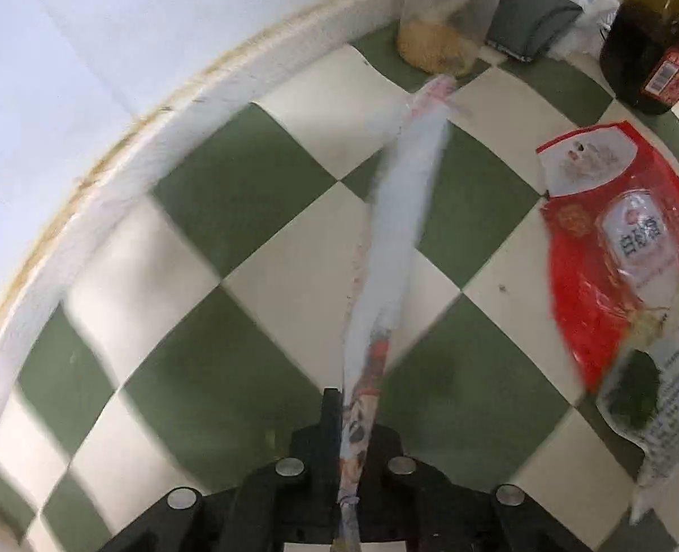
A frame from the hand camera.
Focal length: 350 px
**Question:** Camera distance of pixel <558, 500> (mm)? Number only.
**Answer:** 142

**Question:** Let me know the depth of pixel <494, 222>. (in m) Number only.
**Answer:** 0.183

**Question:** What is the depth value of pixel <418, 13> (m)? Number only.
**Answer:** 0.174

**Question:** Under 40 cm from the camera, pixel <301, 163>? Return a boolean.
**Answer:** True

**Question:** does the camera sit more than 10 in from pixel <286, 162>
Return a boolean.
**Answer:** False

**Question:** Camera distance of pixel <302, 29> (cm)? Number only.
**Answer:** 16.7

